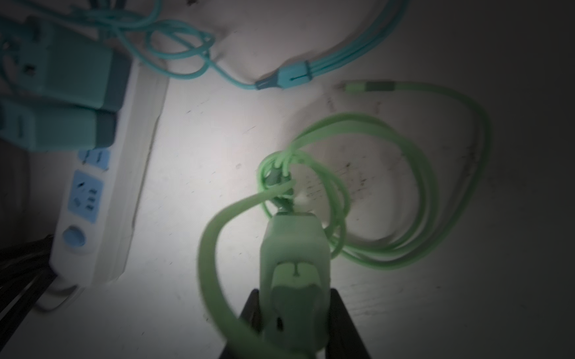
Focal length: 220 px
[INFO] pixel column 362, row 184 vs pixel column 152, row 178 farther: pixel column 152, row 178
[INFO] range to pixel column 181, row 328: 0.198m
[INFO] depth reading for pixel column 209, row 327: 0.190m
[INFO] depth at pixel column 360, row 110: 0.149m
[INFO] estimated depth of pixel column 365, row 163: 0.149m
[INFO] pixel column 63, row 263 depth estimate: 0.195m
